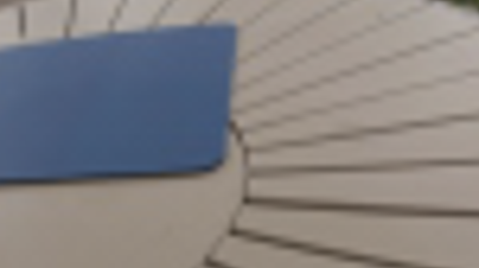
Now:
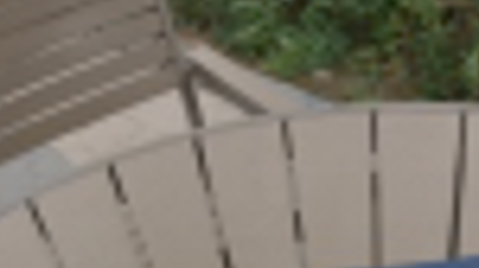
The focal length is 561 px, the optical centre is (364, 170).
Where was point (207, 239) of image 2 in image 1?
[60, 29]
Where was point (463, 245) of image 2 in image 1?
[202, 25]
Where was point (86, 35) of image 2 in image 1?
out of view
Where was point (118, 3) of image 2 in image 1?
out of view
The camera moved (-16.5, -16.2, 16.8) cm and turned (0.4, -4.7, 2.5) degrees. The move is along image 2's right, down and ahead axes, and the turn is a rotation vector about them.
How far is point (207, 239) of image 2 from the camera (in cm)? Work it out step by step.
Match in image 1: (60, 29)
Lens distortion: too large to triangulate
Estimated depth ≈ 32.7 cm
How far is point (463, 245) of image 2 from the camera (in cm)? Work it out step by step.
Match in image 1: (202, 25)
Lens distortion: too large to triangulate
Estimated depth ≈ 31.2 cm
